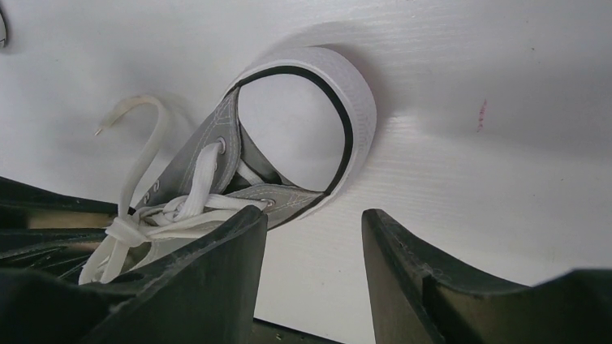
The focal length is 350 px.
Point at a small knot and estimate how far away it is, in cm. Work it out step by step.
Position in the image: (124, 230)
Edge pixels: (112, 223), (144, 241)
Span in the image = √((144 − 112)² + (241 − 223)²) = 37 px
Physical span ≈ 2.0 cm
Depth = focal length × physical span ÷ span in the image = 350 × 2.0 ÷ 37 = 18.9 cm
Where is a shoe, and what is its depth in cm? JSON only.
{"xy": [272, 156], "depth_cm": 18.0}
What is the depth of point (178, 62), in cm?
23.4
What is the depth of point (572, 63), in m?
0.148
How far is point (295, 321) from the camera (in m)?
0.324
